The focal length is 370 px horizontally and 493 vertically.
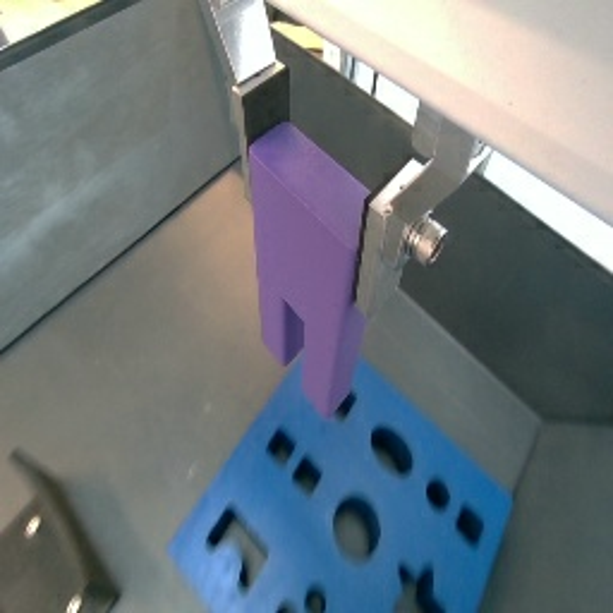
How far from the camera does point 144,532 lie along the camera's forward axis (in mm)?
373

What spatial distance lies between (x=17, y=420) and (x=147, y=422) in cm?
14.4

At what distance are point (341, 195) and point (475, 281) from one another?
36.1 cm

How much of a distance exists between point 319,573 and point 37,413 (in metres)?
0.341

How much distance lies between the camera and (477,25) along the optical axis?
0.214ft

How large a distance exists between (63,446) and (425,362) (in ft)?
1.395

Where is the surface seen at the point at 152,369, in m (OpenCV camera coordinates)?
(-0.177, 0.057, 0.448)

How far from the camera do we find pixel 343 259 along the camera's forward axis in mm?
126

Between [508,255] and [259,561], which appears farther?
[508,255]

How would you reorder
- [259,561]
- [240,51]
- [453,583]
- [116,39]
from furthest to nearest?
[116,39] → [259,561] → [453,583] → [240,51]

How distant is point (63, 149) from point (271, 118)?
45.2 centimetres

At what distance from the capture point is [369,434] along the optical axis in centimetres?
37.4

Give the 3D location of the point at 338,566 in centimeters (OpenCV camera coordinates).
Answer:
(3.4, 17.0, 32.3)

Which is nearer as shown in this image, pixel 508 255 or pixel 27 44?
pixel 508 255

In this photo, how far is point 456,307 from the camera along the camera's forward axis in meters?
0.465

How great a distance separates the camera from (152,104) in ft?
1.736

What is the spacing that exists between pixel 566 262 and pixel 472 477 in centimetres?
18.2

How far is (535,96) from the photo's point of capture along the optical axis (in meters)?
0.062

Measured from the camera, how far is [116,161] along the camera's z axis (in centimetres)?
50.6

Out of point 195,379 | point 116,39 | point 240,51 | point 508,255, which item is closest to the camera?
point 240,51

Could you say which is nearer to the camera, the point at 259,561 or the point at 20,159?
the point at 259,561

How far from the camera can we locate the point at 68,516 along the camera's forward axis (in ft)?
1.146

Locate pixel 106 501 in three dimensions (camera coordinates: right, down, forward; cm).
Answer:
(-20.0, 15.2, 38.4)
